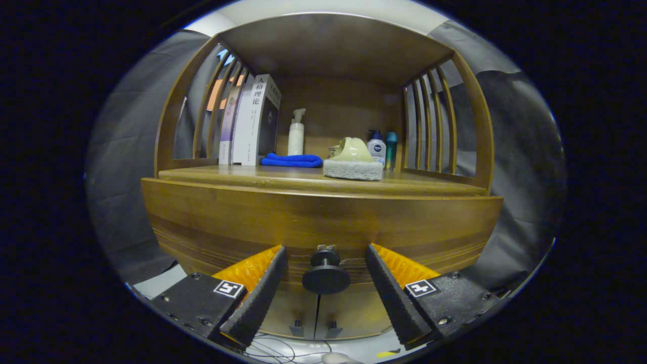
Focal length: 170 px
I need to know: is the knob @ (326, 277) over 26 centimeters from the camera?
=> no
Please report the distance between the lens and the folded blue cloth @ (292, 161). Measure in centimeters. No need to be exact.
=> approximately 37 centimeters
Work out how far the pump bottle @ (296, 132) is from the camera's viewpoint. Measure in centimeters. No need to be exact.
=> approximately 44 centimeters
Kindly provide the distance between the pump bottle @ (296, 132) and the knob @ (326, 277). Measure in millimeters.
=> approximately 429 millimeters
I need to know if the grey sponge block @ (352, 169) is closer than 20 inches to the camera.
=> yes
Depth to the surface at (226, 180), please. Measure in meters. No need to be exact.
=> approximately 0.15 meters
